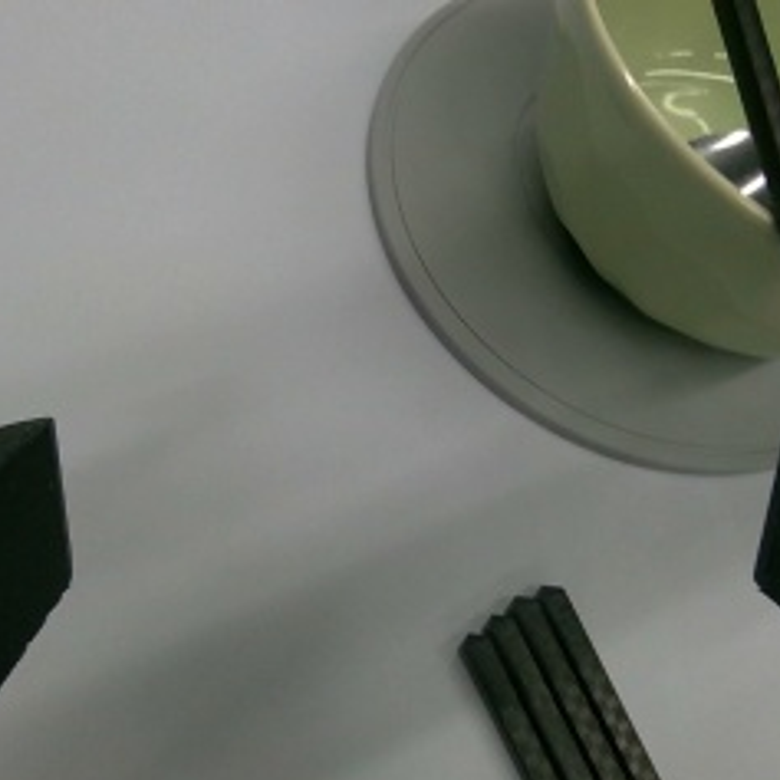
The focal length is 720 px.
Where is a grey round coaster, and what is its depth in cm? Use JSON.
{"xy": [679, 406], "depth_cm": 17.1}
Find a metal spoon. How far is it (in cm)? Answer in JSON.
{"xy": [728, 149], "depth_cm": 16.0}
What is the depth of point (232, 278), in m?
0.171
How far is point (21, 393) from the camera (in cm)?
15.4
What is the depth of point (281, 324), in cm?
16.8
